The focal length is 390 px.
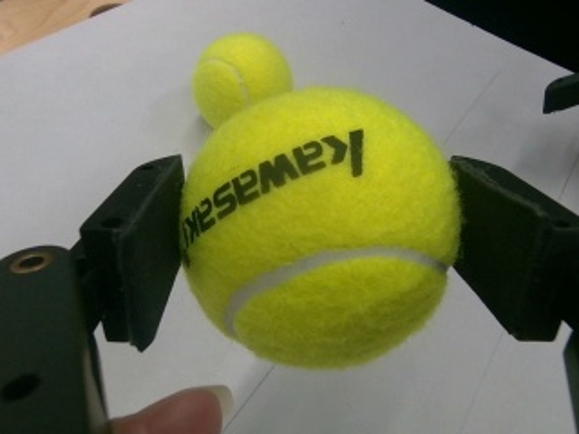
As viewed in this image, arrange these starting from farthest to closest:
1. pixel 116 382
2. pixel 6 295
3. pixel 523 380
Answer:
pixel 523 380, pixel 116 382, pixel 6 295

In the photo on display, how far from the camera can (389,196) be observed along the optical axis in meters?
0.080

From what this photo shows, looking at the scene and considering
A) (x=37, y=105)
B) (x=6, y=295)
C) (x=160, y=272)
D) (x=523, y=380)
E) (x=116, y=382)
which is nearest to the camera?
(x=6, y=295)

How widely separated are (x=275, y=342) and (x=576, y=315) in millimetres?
61

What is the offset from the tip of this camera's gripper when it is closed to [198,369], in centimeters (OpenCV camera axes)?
(-4.9, 7.9, 8.4)

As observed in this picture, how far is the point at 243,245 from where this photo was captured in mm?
83

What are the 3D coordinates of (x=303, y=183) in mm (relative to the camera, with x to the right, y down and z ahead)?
(3, -7, 80)

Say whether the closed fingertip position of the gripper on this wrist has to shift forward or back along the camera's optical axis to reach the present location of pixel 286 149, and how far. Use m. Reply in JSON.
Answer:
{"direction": "back", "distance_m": 0.025}

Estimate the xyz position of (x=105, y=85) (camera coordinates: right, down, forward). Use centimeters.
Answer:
(-13.7, -9.8, 29.2)

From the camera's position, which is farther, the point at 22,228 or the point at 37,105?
the point at 37,105

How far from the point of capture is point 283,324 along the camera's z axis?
0.276 ft

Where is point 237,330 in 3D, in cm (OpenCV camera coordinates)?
(-1.2, 2.6, 9.2)

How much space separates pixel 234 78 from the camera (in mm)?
233

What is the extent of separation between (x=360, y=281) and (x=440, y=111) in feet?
0.970

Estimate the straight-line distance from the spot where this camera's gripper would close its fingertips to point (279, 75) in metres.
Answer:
0.159

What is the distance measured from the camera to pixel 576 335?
7.6 cm

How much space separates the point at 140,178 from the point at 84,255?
0.083ft

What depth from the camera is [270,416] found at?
7.28 inches

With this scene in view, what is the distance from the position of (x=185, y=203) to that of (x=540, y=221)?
7.9cm

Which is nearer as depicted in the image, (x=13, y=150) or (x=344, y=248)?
(x=344, y=248)

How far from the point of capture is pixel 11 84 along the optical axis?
28.0 centimetres

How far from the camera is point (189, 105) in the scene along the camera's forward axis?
0.292 m

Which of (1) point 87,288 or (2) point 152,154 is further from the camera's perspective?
(2) point 152,154

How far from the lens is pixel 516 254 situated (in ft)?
0.274

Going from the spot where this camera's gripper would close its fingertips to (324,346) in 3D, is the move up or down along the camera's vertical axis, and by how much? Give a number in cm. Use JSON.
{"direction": "down", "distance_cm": 3.3}

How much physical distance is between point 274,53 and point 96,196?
14.0 centimetres

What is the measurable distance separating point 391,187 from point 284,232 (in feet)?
0.078
